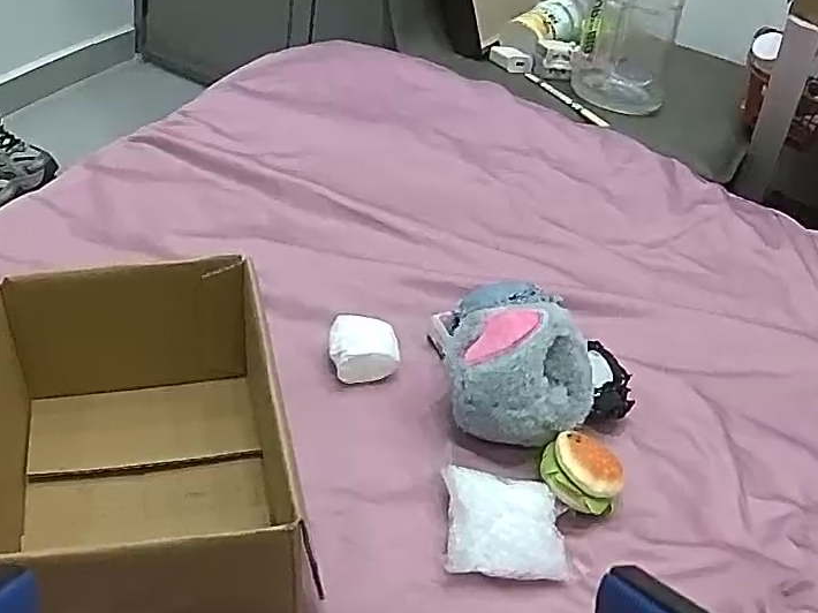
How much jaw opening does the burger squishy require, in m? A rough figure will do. 0.05 meters
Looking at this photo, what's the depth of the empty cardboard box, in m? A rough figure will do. 0.51 meters
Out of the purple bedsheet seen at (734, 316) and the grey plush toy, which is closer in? The grey plush toy
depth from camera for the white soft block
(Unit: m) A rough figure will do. 0.55 meters
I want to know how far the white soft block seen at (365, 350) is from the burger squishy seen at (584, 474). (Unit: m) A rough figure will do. 0.16 meters
